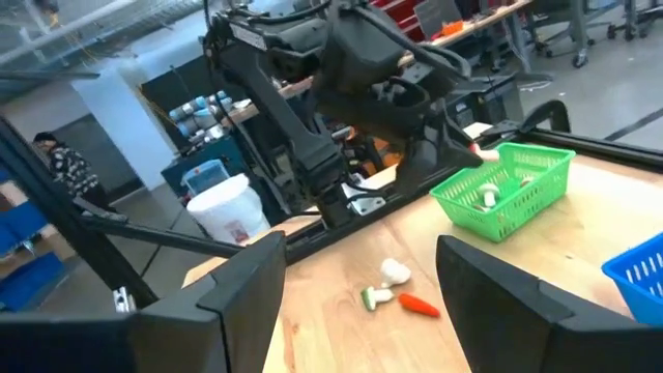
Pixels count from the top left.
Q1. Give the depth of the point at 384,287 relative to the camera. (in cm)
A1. 43 cm

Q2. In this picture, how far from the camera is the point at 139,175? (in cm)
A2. 446 cm

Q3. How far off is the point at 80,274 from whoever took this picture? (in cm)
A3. 349 cm

